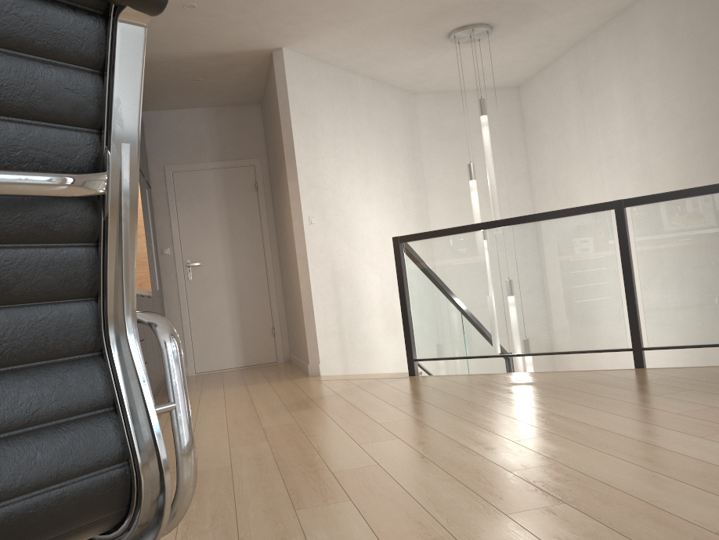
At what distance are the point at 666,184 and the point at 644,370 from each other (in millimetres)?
2130

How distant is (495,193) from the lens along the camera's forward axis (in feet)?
18.6

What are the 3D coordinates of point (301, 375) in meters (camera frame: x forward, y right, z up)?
(5.80, -0.49, -0.88)

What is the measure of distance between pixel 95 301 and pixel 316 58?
5651mm

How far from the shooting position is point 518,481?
219 cm

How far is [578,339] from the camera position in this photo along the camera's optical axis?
4.32 metres

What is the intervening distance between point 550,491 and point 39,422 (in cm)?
172

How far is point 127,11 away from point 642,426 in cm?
257

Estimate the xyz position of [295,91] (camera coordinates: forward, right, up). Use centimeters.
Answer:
(578, -53, 148)

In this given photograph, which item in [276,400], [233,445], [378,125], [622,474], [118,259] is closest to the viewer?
[118,259]

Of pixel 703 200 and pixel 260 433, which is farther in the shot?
pixel 703 200

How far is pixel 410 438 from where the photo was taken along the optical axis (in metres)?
2.97

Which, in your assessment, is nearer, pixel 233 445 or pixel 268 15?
pixel 233 445

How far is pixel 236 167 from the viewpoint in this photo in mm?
7156

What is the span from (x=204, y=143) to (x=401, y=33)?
2461 mm

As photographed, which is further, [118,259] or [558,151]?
[558,151]

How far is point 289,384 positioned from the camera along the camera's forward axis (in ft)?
17.4

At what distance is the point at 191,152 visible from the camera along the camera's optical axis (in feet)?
23.2

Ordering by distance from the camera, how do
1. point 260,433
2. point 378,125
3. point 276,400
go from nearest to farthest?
point 260,433 < point 276,400 < point 378,125

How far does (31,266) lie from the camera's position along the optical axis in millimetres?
660

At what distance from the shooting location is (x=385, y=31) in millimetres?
5634

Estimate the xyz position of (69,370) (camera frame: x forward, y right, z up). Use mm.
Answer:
(697, -293, -101)

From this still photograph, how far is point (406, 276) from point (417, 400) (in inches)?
50.0
